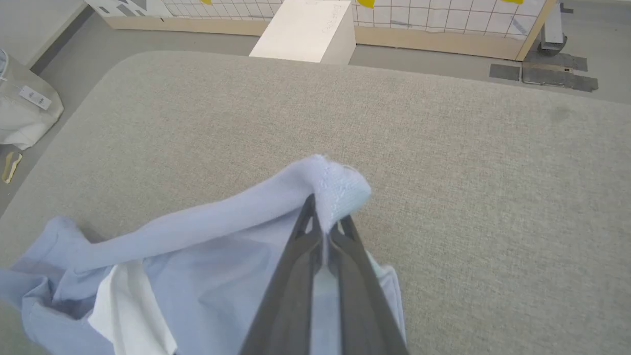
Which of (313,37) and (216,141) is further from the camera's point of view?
(313,37)

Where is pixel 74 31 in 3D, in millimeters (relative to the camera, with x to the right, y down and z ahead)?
(-1360, -823, 1338)

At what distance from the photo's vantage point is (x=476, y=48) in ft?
2.06

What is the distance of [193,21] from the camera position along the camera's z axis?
95.3 centimetres

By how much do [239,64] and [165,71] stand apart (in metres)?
0.13

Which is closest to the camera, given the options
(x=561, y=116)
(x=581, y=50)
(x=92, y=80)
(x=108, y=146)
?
(x=561, y=116)

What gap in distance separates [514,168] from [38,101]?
1.58 meters

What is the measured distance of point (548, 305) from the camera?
159mm

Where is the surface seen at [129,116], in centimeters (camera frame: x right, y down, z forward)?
(-26.0, -8.5, 34.4)

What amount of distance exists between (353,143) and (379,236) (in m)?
0.09

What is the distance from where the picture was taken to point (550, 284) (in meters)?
0.16

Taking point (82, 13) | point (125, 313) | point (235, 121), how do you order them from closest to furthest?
1. point (125, 313)
2. point (235, 121)
3. point (82, 13)

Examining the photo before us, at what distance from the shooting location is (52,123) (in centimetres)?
105.2

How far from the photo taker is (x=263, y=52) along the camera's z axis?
25.88 inches

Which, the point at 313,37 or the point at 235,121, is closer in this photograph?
the point at 235,121

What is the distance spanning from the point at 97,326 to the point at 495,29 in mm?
838

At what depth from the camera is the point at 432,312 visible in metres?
0.17

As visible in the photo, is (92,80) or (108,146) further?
(92,80)

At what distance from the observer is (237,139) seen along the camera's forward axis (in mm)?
274

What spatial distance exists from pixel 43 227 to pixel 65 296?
14.6 cm

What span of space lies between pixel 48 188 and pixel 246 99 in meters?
0.31

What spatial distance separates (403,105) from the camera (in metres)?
0.25

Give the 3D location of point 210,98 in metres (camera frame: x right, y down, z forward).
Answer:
(-0.133, -0.099, 0.317)
